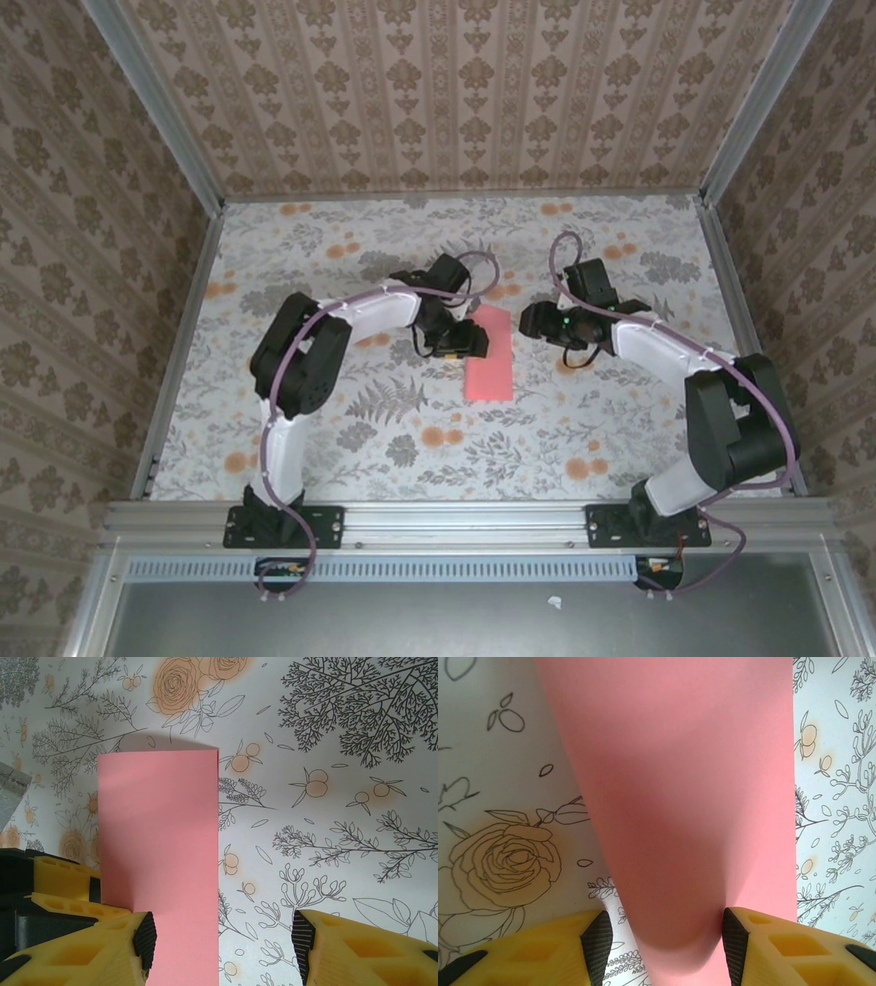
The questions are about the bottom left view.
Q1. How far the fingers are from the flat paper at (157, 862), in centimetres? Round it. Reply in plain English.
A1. The flat paper at (157, 862) sits 9 cm from the gripper's fingertips.

